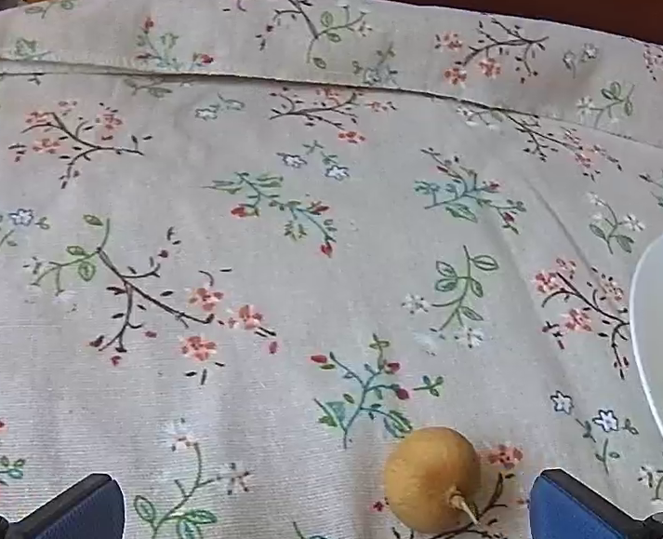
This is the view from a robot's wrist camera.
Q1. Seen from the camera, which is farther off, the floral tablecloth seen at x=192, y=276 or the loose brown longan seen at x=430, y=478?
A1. The floral tablecloth.

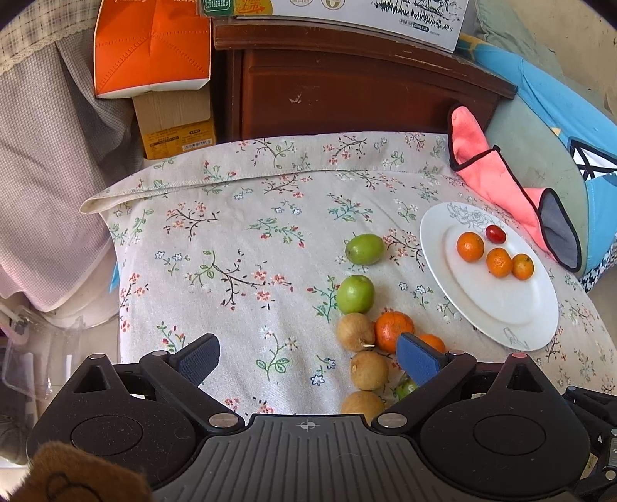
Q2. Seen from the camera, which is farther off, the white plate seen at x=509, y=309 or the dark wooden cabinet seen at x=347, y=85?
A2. The dark wooden cabinet.

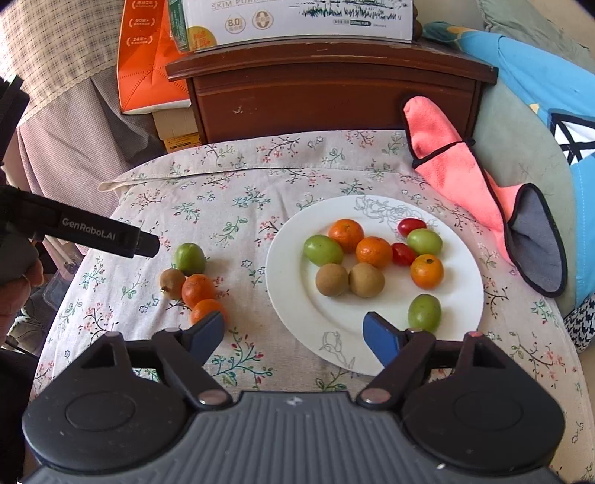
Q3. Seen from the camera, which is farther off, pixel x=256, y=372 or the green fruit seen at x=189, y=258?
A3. The green fruit seen at x=189, y=258.

